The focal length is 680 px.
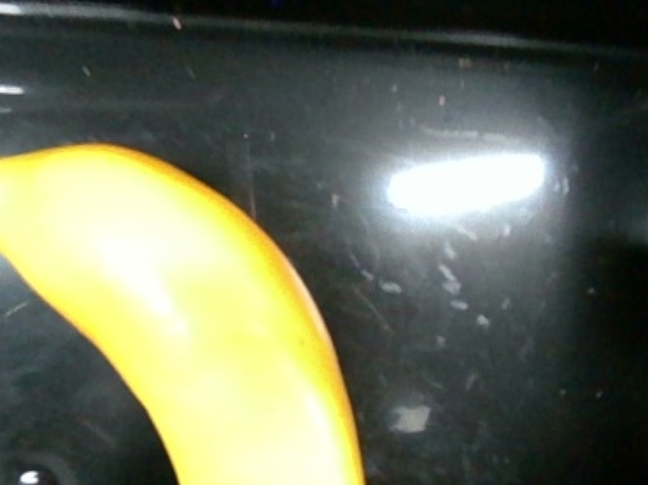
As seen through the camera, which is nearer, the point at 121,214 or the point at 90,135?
the point at 121,214

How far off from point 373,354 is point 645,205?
7.4cm

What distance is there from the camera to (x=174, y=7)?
0.15m

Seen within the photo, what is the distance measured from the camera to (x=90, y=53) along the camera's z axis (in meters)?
0.15

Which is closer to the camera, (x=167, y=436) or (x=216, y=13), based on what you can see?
(x=167, y=436)

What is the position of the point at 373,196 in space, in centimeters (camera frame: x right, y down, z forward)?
(1.1, -1.0, 15.7)

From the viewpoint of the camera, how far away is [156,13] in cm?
15.5

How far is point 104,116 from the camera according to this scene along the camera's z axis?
15.4cm

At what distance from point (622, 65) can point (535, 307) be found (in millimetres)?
60

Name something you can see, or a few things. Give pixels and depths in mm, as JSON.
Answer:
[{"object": "glossy box floor", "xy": [540, 407], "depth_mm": 159}, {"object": "banana", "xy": [211, 354], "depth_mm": 115}]

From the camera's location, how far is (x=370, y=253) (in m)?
0.16

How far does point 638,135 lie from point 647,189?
0.042ft

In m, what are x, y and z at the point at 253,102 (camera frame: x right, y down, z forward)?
(-0.016, -0.031, 0.156)

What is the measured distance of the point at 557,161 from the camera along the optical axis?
0.16 m

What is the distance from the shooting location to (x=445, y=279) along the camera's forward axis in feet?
0.52

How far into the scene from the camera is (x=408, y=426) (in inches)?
6.16

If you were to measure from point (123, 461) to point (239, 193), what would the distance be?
67 millimetres
